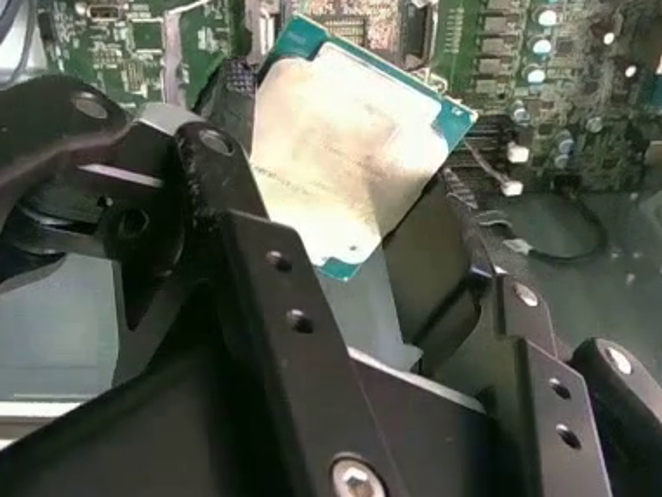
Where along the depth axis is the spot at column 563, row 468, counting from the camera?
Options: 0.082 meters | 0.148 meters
0.082 meters
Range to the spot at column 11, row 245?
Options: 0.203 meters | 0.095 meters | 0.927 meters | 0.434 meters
0.095 meters
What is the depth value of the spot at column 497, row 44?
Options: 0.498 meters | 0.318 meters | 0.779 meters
0.318 meters
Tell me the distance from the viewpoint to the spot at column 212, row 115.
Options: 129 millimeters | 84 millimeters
129 millimeters
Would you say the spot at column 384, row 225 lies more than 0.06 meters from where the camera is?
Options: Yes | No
Yes
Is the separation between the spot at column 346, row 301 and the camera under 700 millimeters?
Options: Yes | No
Yes
